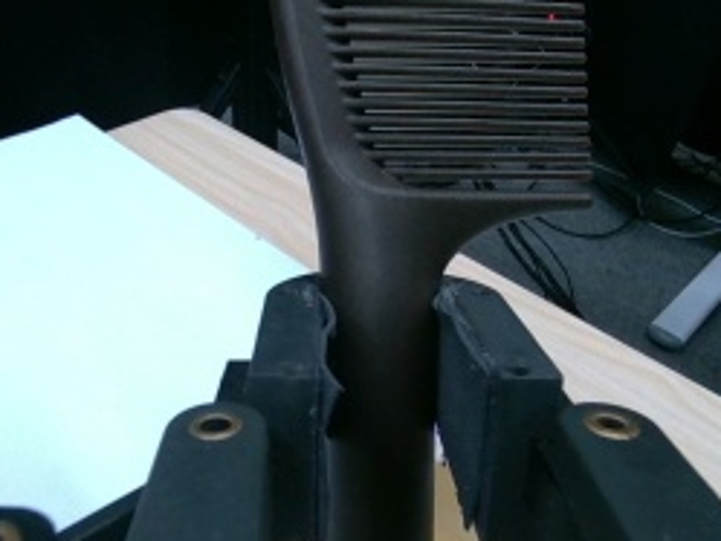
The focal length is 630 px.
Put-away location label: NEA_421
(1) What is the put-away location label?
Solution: NEA_421
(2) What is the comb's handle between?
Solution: The two gripper jaws
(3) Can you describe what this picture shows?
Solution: A robot gripper's two dark jaws are around the handle of a dark comb, with a light wooden surface, a white sheet and some cables on the floor behind it.
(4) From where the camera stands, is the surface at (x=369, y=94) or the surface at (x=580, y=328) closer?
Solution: The surface at (x=369, y=94)
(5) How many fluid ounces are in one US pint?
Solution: 16 fluid ounces
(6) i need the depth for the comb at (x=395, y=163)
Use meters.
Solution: ~0.094 m
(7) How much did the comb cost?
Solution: I can't tell from the photo
